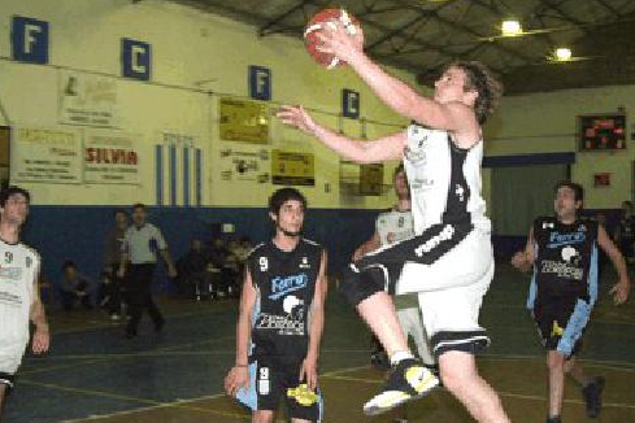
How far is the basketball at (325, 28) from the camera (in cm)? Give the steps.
Edges: (309, 55), (353, 16)
True span ≈ 27.0 cm
Span in the image = √((353 - 309)² + (55 - 16)²) = 59 px
Focal length ≈ 940 px
Depth = focal length × true span / span in the image = 940 × 27.0 / 59 = 430.2 cm
